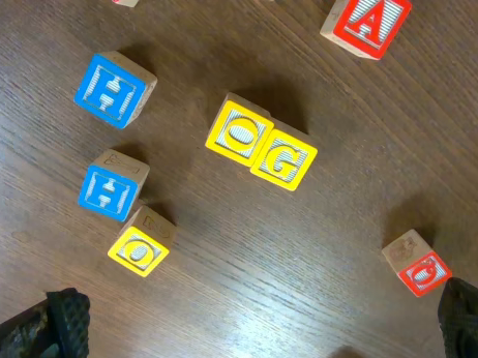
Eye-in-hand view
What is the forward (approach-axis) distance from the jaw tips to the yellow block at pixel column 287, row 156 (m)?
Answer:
About 0.116 metres.
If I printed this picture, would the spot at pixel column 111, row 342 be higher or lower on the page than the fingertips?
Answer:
Lower.
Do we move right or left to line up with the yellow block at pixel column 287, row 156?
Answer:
Right.
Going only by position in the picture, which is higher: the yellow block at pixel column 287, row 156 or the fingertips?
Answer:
The yellow block at pixel column 287, row 156.
